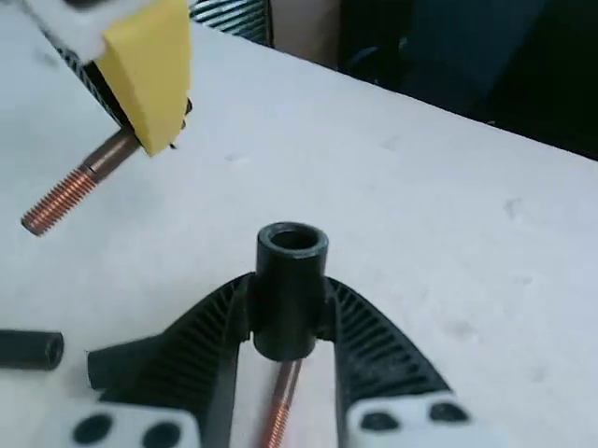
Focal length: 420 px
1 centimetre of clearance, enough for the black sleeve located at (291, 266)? Nope.
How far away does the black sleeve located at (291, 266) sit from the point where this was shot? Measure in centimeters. 11.9 centimetres.
